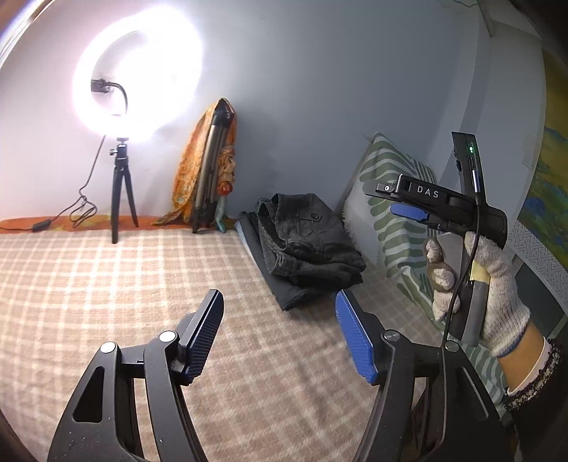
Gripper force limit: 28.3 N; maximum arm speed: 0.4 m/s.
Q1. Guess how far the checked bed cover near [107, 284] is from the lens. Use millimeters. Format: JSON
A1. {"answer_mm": 276}

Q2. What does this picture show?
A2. A gripper's black jaws reach over a bed with a checked cover, where dark folded clothing lies near a lit ring light on a tripod, while a gloved hand holds another black device on the right.

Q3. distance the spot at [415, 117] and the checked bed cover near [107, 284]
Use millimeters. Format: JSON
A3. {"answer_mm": 1110}

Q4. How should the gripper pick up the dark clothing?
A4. Pinch a thick fold of the fabric near the middle and lift it slowly so it doesn't snag or drag.

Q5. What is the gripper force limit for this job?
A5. The gripper force limit is 28.3 N.

